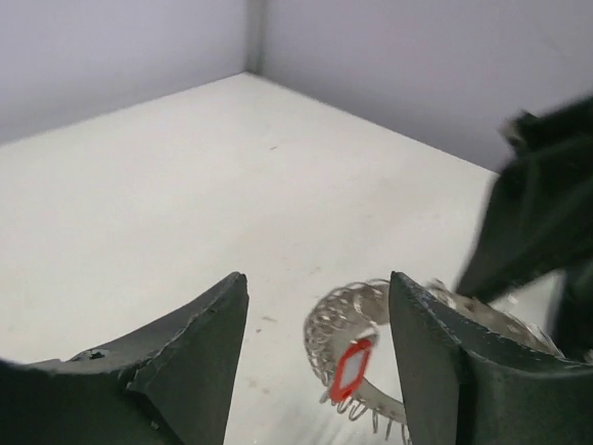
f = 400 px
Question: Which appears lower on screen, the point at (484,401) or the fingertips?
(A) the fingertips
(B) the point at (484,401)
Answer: B

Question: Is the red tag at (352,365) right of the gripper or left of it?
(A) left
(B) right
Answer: B

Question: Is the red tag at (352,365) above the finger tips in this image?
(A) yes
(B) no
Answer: B

